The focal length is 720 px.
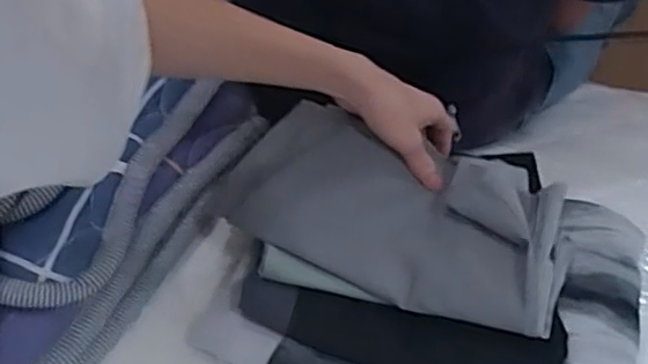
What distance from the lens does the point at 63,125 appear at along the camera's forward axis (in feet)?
1.196

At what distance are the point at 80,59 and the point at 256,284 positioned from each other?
27.0 centimetres

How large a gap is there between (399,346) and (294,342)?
84mm

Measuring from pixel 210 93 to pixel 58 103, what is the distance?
14.33 inches

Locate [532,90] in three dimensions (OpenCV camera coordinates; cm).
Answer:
(24.9, -10.9, 85.6)

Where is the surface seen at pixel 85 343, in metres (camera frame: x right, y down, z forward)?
(-0.188, 0.127, 0.560)

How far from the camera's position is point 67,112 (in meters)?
0.364

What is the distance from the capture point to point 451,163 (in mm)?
643

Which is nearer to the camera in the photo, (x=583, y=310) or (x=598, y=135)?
(x=583, y=310)

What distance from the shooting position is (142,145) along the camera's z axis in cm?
63.6

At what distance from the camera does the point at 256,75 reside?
1.754 feet

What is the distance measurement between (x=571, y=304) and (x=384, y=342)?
6.30 inches

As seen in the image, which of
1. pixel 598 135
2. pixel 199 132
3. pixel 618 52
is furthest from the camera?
pixel 618 52

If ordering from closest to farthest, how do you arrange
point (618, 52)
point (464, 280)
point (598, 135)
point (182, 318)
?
point (464, 280), point (182, 318), point (598, 135), point (618, 52)

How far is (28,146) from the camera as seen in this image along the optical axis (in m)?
0.339

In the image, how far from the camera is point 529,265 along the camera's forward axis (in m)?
0.536

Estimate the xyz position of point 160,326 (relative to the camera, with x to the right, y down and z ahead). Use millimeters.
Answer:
(-138, 122, 604)

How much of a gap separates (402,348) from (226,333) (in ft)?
0.466

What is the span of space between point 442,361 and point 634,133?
474 mm

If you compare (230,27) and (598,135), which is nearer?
(230,27)

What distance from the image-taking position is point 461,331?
56.0 cm

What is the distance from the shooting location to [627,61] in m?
2.107

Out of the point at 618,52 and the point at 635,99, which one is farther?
the point at 618,52
